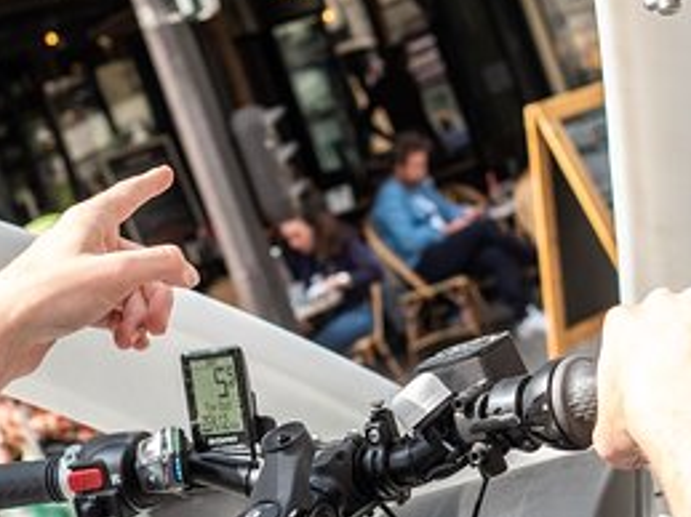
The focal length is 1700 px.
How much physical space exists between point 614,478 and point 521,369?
388 millimetres

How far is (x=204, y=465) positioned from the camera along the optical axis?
1742mm

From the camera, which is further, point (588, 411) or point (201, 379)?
point (201, 379)

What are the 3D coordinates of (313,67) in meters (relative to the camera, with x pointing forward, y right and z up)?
(14.04, -0.26, 1.56)

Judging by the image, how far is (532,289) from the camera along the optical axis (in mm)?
10855

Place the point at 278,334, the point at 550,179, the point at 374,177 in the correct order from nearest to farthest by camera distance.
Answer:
the point at 278,334 → the point at 550,179 → the point at 374,177

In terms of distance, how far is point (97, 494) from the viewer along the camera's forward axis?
70.5 inches

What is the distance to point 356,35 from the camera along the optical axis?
1422 cm

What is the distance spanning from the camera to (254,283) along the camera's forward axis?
7013 mm

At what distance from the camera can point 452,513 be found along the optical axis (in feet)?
7.06

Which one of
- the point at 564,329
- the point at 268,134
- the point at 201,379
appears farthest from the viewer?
the point at 268,134

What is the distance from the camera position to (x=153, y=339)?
2.11 m

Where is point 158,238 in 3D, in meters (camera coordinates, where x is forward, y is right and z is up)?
(12.19, -1.33, 0.14)

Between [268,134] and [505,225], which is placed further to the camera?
[505,225]

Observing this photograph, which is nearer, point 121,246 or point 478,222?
point 121,246

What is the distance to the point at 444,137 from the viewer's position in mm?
14592

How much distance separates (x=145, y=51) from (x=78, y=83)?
1.90ft

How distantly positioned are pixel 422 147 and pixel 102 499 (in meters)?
8.91

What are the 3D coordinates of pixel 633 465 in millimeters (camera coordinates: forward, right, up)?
(1448, 247, -177)

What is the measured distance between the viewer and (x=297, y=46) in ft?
45.9

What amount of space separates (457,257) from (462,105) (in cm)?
483

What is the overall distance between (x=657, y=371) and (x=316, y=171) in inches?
500

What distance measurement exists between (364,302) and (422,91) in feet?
17.2
